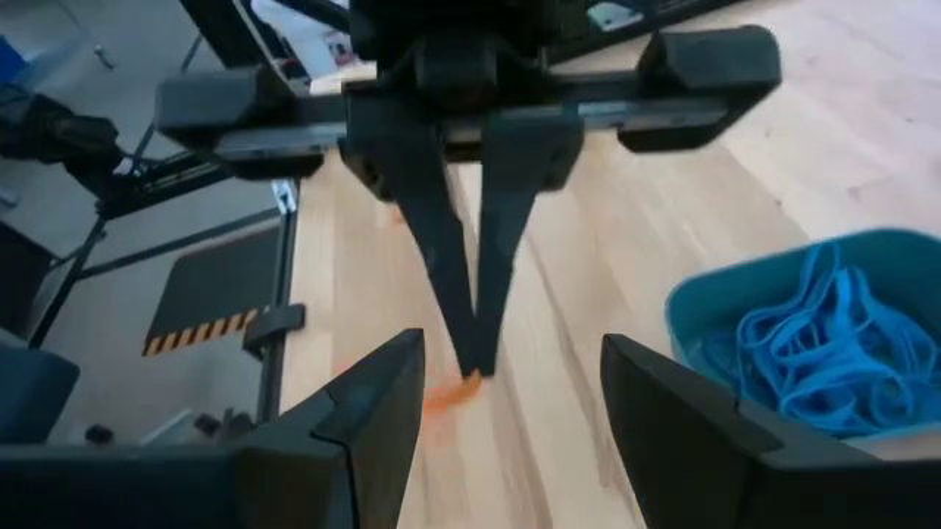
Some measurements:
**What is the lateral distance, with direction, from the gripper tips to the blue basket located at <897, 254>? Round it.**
right 0.23 m

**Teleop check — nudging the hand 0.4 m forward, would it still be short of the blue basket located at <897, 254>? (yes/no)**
no

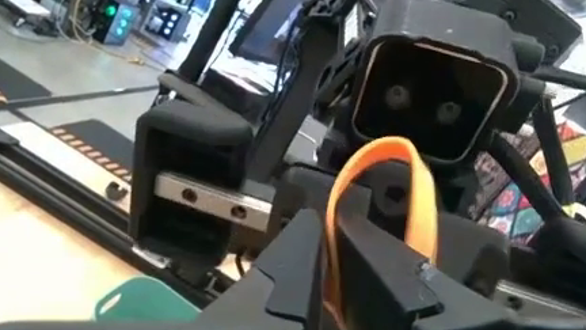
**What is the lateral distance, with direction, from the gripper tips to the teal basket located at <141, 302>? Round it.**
left 0.16 m

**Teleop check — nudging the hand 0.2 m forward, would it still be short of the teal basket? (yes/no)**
yes

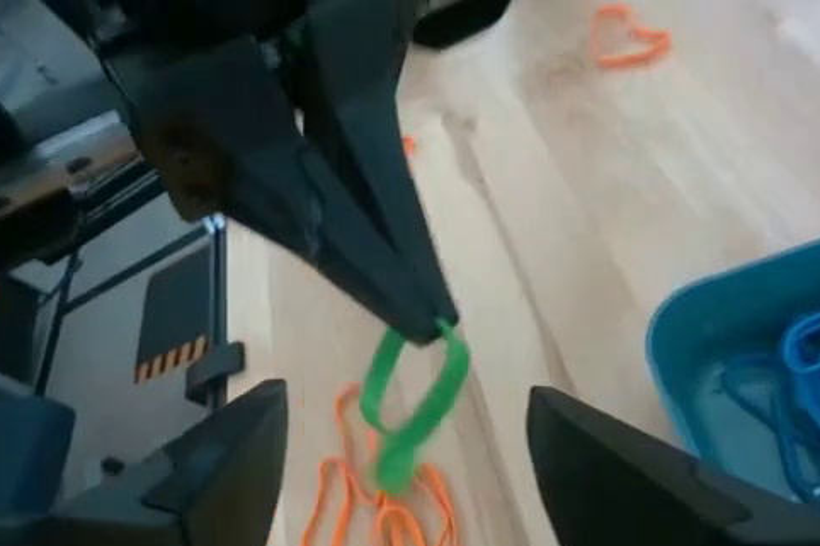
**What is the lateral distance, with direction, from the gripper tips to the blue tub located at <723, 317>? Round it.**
right 0.14 m

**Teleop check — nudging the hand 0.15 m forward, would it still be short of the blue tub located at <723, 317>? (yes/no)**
no

